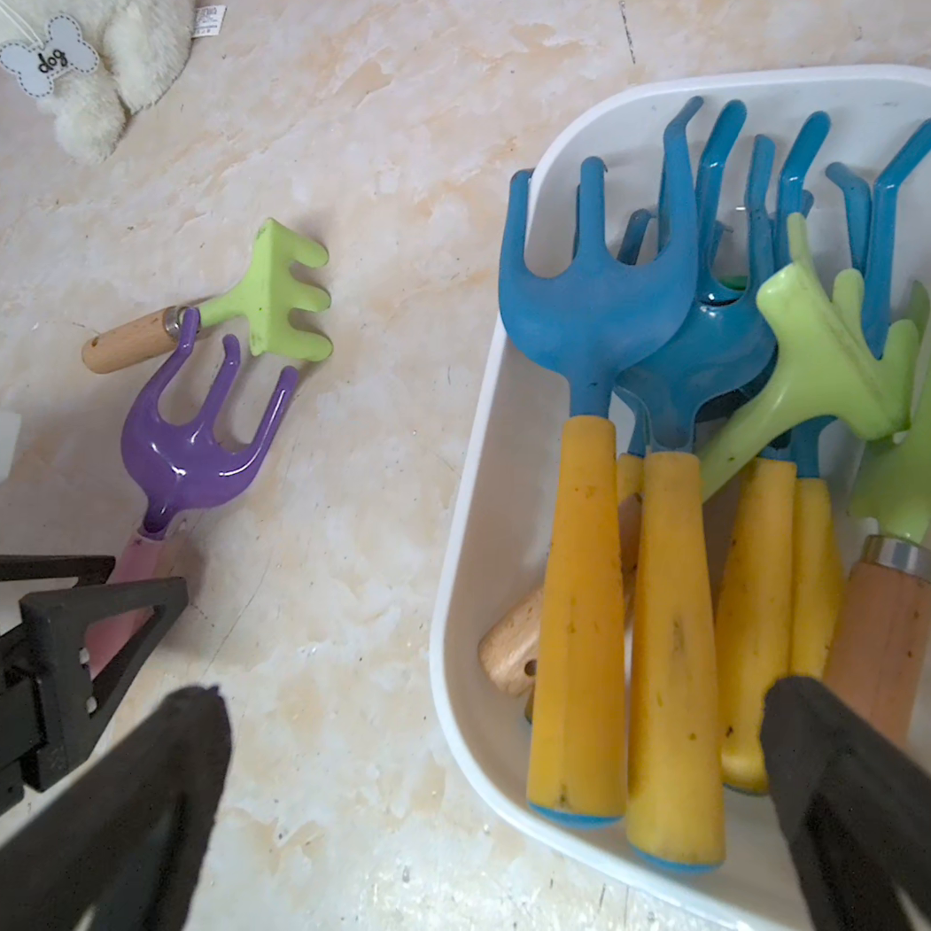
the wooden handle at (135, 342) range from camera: 14.1 inches
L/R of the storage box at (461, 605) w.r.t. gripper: Left
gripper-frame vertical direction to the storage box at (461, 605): Down
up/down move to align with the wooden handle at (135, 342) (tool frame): Down by 1.9 inches
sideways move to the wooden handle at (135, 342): Left by 8.5 inches
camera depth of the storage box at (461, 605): 8.3 inches
